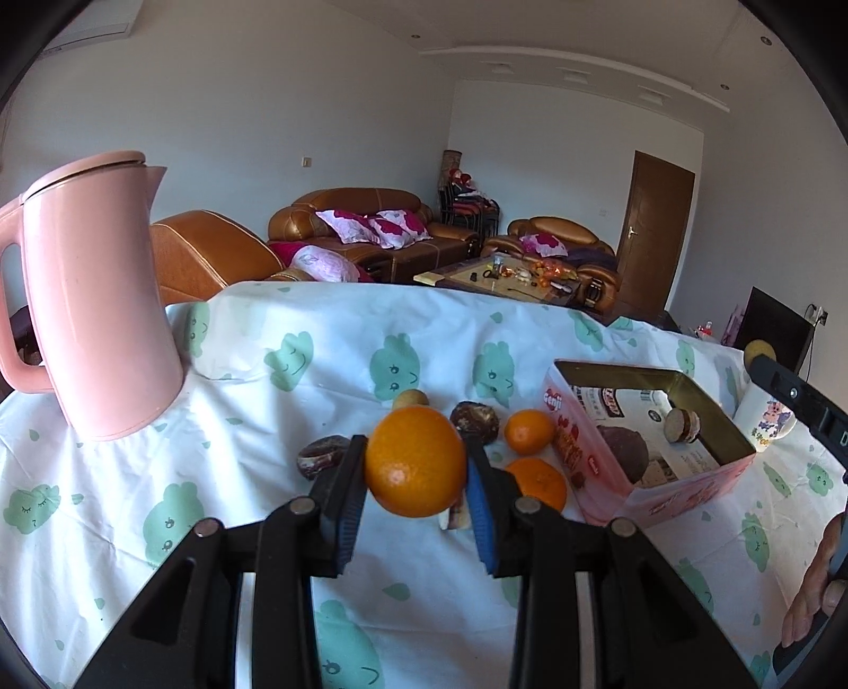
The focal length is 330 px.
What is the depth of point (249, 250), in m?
0.98
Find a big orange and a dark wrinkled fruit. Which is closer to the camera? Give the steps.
Big orange: at (416, 450), depth ≈ 9.9 cm
Dark wrinkled fruit: at (472, 417), depth ≈ 23.1 cm
Compare the depths: 9.9 < 23.1
Answer: big orange
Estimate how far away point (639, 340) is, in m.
0.31
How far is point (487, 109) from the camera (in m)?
3.47
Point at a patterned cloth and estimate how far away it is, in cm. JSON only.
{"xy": [301, 362], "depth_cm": 27.2}
